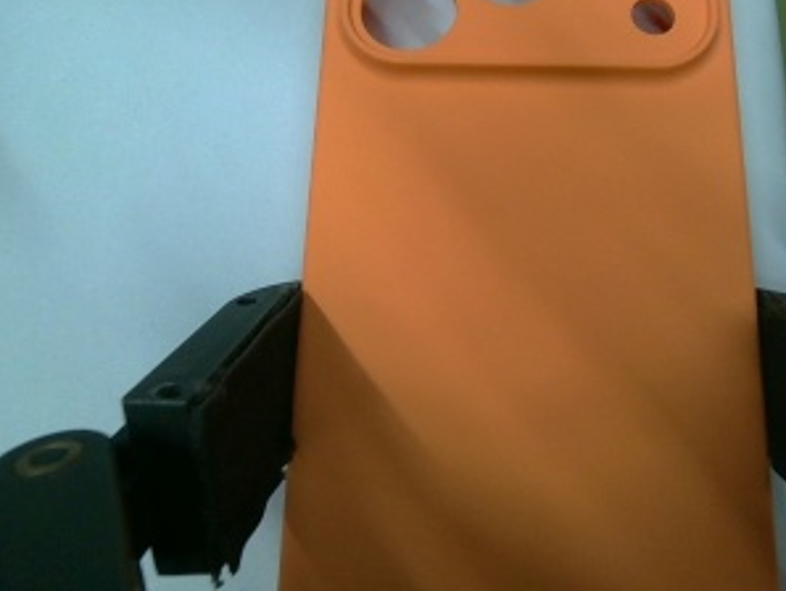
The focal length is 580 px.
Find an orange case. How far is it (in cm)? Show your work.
Position in the image: (531, 444)
Edges: (307, 274), (750, 274)
Size in pixels = 750 − 307 = 443 px
Actual size ≈ 6.6 cm
Distance = focal length × actual size / size in pixels = 580 × 6.6 / 443 = 8.6 cm
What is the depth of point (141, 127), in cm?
11.4
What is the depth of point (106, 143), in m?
0.114
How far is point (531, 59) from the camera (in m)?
0.090
